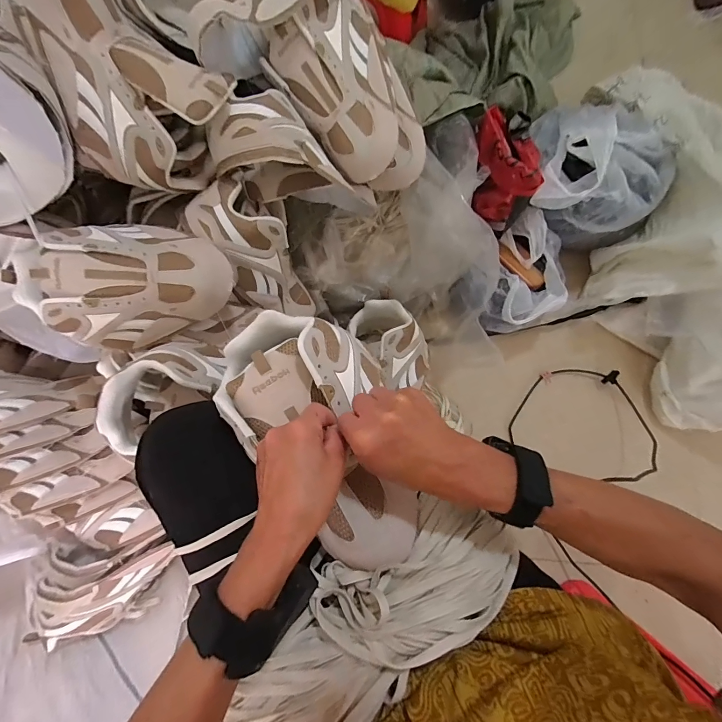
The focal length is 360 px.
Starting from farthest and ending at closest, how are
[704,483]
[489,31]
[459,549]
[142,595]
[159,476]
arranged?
1. [489,31]
2. [704,483]
3. [142,595]
4. [159,476]
5. [459,549]

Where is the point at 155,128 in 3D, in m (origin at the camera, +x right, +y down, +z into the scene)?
(-0.245, -0.278, 0.433)

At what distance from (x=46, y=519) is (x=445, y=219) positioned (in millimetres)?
733

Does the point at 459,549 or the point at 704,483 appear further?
the point at 704,483

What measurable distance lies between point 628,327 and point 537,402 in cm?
23.4

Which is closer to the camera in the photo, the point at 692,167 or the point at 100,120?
the point at 100,120

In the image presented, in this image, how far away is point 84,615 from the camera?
50.2 centimetres

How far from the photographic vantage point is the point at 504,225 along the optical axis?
649 millimetres

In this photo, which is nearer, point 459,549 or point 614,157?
point 459,549

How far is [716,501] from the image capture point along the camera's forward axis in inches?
27.22

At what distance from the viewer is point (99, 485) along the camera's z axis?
0.497 m

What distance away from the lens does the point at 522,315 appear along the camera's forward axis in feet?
2.213

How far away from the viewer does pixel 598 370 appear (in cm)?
73.6

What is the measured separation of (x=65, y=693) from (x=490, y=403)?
80.9 cm

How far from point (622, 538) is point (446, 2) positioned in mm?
1208

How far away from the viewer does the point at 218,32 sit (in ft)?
1.522

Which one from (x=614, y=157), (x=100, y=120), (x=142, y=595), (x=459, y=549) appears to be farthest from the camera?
(x=614, y=157)

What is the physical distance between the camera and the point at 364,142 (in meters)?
0.491

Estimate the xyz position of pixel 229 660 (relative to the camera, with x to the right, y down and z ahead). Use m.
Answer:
(-0.074, 0.169, 0.205)

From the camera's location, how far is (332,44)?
467 millimetres

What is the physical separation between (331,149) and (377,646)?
1.880 ft

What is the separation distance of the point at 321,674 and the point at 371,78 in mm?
659

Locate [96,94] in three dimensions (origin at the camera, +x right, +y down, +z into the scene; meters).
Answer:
(-0.303, -0.306, 0.416)
